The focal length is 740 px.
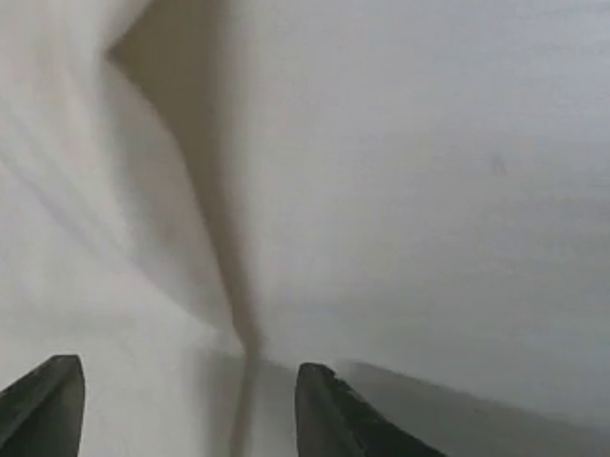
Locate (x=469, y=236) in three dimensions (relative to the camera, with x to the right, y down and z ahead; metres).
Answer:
(0.027, 0.002, 0.128)

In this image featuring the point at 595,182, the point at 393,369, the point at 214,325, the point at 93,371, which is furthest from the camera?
the point at 93,371

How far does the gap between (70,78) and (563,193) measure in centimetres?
12.0

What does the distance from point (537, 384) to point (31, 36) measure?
14.9 centimetres

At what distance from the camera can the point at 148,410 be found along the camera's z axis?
200 millimetres

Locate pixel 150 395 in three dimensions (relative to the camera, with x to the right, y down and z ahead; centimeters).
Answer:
(-4.3, 4.6, 19.7)

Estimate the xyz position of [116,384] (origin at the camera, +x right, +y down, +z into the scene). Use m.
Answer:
(-0.055, 0.045, 0.208)

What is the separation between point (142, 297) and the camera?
0.19 meters

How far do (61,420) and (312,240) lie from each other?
60 millimetres

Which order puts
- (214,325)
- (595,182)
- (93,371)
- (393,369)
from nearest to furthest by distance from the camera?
(595,182)
(393,369)
(214,325)
(93,371)

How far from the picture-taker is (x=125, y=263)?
0.619ft

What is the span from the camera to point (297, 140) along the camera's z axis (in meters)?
0.15

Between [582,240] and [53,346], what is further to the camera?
[53,346]

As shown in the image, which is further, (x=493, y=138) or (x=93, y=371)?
(x=93, y=371)

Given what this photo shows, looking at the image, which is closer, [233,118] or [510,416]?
[510,416]

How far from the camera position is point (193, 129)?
163 mm

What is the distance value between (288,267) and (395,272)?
2.6 cm

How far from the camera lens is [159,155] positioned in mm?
167

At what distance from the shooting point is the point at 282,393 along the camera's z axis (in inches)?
6.47

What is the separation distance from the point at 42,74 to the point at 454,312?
0.12m

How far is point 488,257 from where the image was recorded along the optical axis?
0.13m

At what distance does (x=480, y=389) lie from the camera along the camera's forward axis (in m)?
0.13

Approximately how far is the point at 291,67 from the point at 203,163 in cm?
3.2
